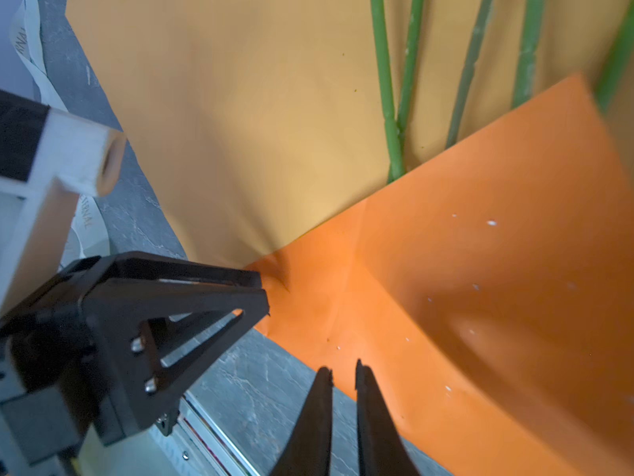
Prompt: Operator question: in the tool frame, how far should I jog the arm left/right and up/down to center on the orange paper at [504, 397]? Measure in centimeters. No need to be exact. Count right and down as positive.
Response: +7, +2

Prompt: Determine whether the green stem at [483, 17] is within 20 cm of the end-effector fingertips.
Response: Yep.

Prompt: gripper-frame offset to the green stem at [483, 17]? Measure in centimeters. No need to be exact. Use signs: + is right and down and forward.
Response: +5, -11, +6

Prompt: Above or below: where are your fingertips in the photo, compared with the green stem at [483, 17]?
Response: Below.

